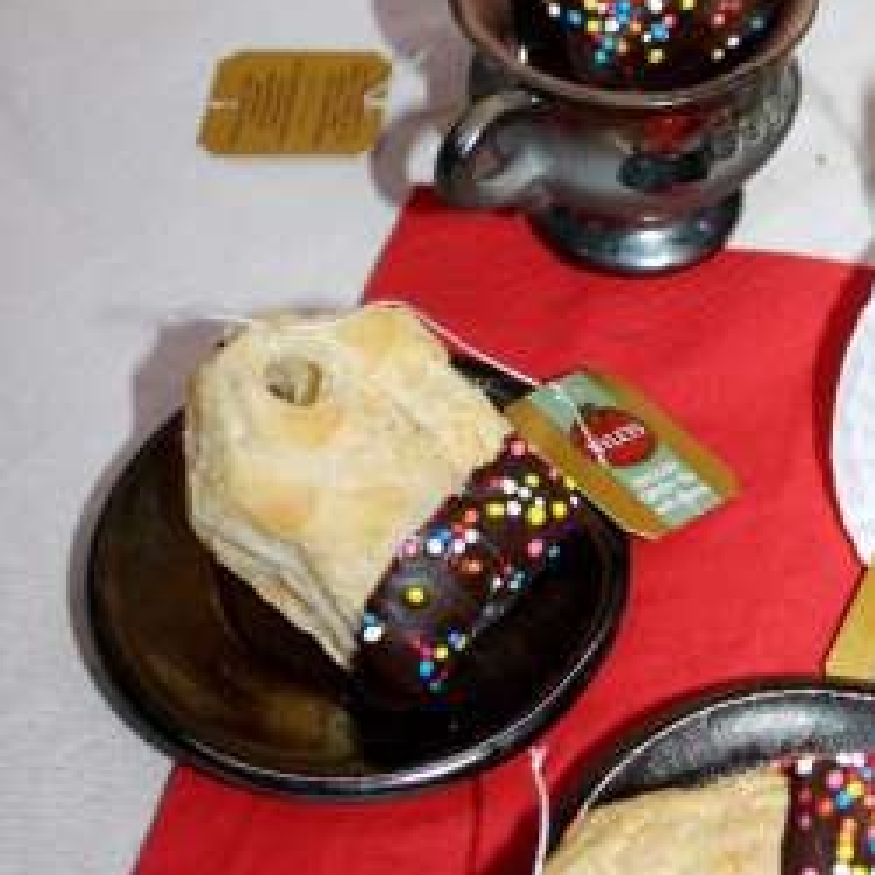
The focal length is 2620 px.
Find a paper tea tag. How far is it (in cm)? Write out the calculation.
Location: (624, 453)
Edge pixels: (530, 393), (719, 505)
Size in pixels = √((719 - 530)² + (505 - 393)²) = 220 px
Physical size ≈ 3.6 cm
Depth = focal length · physical size / size in pixels = 2620 · 3.6 / 220 = 42.9 cm
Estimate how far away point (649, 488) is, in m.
0.42
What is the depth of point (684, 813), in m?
0.35
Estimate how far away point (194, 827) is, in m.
0.40
